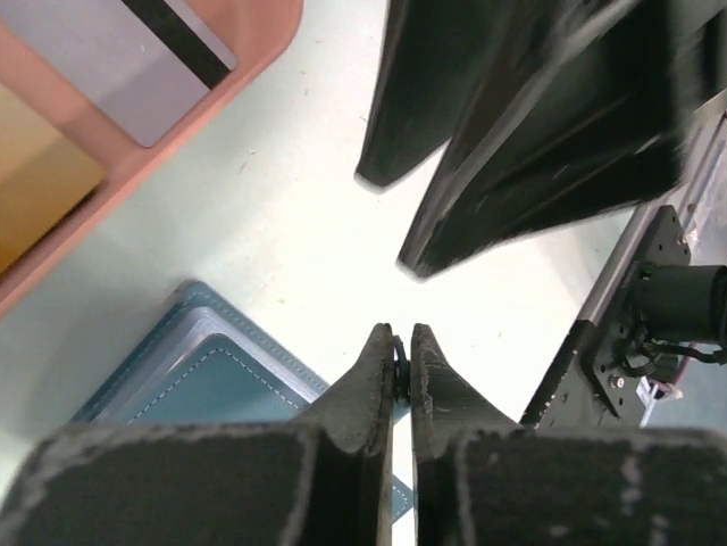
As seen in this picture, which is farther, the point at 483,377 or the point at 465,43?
the point at 483,377

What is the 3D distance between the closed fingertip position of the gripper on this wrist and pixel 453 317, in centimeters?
13.6

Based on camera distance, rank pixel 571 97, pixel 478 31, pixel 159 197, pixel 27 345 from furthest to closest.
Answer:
pixel 159 197
pixel 27 345
pixel 478 31
pixel 571 97

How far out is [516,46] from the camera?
3.78 inches

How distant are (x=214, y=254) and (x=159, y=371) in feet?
0.161

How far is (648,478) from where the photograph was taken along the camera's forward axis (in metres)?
0.029

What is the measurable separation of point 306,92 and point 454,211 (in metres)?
0.129

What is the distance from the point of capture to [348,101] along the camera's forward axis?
0.788 ft

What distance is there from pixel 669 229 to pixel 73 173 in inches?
17.65

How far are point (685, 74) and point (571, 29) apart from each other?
32 mm

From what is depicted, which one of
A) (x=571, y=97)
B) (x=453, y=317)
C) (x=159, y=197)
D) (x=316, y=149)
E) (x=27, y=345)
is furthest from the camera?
(x=453, y=317)

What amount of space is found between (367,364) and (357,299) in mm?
135

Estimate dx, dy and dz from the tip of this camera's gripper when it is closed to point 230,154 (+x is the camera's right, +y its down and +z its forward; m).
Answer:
(-0.067, -0.067, 0.059)

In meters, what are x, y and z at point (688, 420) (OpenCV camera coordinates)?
(0.327, 0.148, 0.457)

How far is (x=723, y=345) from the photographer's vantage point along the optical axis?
329mm

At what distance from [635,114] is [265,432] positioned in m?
0.115

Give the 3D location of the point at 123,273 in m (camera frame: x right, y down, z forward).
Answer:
(-0.086, 0.000, 0.185)

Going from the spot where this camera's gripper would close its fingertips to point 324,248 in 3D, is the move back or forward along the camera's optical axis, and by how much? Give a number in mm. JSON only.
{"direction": "forward", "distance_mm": 83}

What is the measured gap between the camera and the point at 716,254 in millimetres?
501

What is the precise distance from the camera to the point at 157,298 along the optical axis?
191mm

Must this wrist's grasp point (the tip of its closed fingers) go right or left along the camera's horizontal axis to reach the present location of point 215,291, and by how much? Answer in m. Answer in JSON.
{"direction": "left", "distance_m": 0.072}

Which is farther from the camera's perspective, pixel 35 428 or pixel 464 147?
pixel 35 428

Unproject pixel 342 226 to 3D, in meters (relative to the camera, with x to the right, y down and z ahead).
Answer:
(-0.009, -0.022, 0.237)

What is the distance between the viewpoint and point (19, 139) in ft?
0.530

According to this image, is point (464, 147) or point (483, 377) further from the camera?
point (483, 377)

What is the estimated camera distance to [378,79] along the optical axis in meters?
0.149

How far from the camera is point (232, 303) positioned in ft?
0.680
